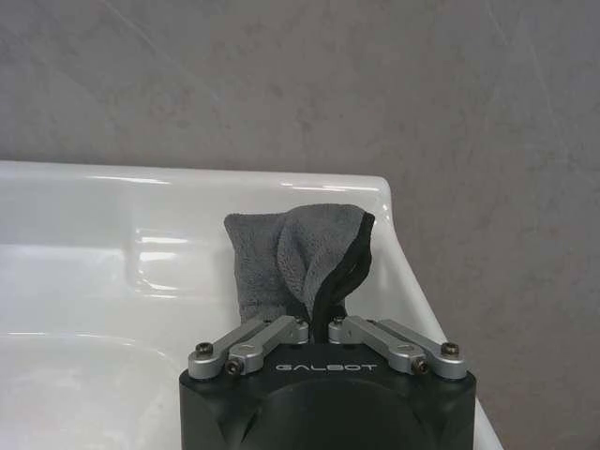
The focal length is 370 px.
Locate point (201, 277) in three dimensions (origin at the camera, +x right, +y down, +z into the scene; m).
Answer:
(-0.074, 0.039, 0.290)

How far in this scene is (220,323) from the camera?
0.862 feet

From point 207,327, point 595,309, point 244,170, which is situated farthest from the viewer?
point 595,309

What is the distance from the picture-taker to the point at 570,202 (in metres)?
0.373

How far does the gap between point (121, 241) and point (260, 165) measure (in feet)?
0.438

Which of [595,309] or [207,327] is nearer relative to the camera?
[207,327]

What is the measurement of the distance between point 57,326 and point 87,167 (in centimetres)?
12.4

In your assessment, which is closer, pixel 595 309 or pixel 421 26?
pixel 421 26

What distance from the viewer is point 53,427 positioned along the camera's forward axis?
209 millimetres

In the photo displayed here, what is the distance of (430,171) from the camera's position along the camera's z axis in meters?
0.339

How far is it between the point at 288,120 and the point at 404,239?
0.587 feet

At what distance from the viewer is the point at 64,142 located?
295 mm

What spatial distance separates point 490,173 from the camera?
346mm

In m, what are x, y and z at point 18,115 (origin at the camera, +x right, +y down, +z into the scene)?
(-0.213, -0.086, 0.279)

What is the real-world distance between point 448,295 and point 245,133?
308 millimetres

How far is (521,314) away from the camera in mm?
468

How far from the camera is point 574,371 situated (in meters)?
0.536
